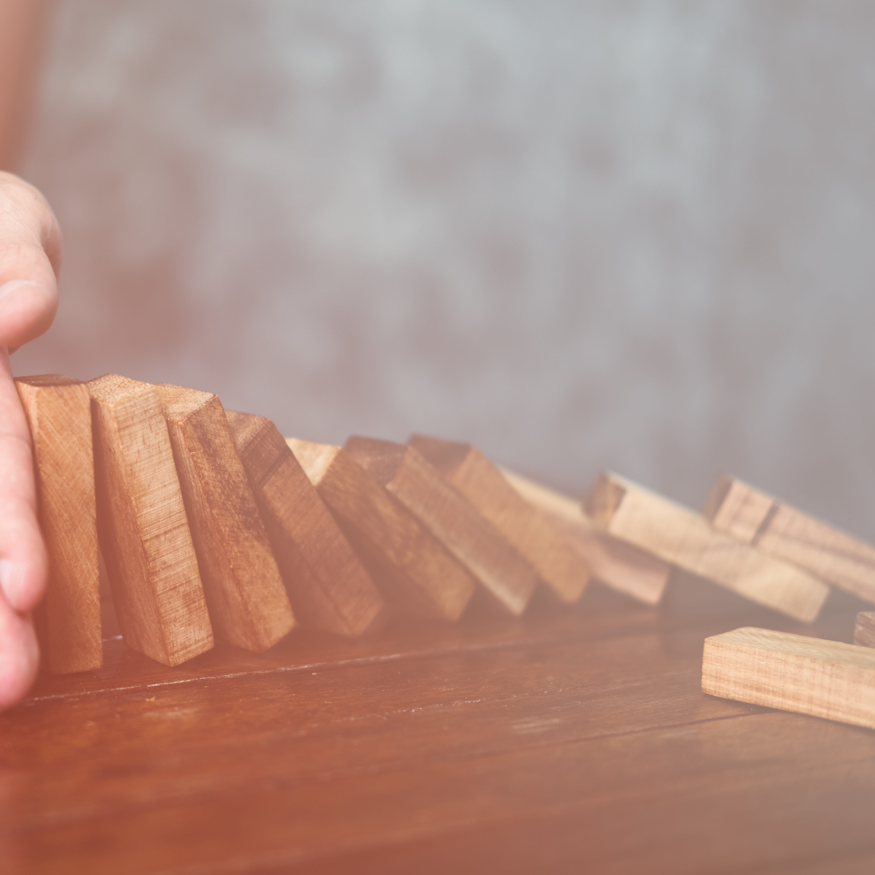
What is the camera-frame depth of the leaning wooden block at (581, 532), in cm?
75.9
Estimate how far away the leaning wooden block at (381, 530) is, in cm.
71.6
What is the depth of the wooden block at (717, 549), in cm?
74.3
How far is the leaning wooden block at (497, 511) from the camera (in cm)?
74.3
